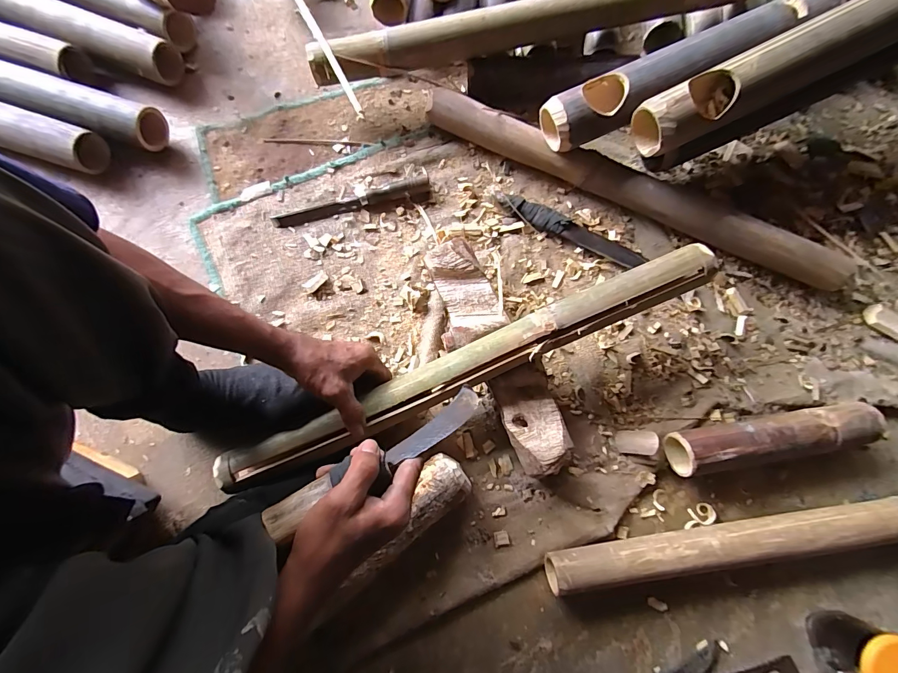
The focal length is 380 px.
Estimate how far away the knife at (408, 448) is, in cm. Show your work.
Edges: (269, 533), (479, 406)
Physical size parallel to the image plane: about 24.1 cm
Apparent size = sqrt((479 - 269)^2 + (533 - 406)^2) = 245 px
Depth = focal length * physical size / apparent size = 380 * 24.1 / 245 = 37.4 cm
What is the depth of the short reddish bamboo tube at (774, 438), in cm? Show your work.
Edges: (666, 457), (885, 418)
Physical size parallel to the image plane: about 29.8 cm
Apparent size = sqrt((885 - 666)^2 + (457 - 418)^2) = 222 px
Depth = focal length * physical size / apparent size = 380 * 29.8 / 222 = 51.0 cm
